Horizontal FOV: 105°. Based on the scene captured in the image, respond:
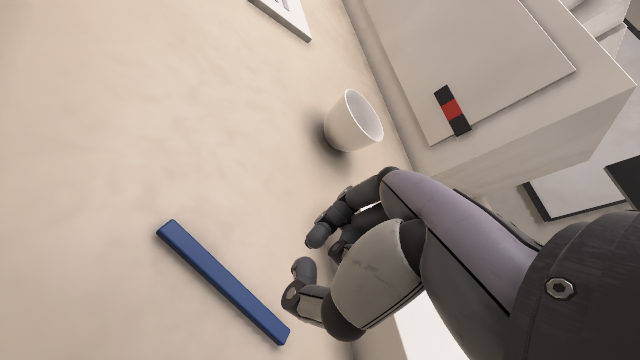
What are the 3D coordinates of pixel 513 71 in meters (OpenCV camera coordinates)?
(0.459, -0.257, 0.583)

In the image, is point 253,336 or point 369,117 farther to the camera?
point 369,117

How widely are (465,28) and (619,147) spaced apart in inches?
121.05

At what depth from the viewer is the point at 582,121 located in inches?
22.34

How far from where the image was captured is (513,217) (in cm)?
294.8

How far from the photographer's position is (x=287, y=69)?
0.460 meters

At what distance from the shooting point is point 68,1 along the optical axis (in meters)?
0.228

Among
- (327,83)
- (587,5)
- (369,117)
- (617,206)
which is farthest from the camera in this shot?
(617,206)

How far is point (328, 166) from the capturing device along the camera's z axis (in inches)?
16.44

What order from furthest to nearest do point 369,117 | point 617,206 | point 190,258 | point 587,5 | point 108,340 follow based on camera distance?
1. point 617,206
2. point 587,5
3. point 369,117
4. point 190,258
5. point 108,340

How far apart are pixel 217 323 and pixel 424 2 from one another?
95.5cm

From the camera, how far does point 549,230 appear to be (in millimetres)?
2723

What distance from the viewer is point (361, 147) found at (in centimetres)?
41.8

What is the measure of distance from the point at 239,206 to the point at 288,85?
265 mm

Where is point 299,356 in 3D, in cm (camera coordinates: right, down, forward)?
(-2.0, 17.2, 23.9)

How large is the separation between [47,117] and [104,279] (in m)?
0.127

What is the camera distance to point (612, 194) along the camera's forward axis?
2.402 m

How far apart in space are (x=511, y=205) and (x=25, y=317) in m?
3.775

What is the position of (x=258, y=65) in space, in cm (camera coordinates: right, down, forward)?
(-10.0, -18.6, 39.9)

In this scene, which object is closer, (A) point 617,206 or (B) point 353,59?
(B) point 353,59

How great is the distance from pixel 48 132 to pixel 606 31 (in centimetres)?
117.4

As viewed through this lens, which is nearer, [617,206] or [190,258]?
[190,258]

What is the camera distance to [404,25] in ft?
2.607
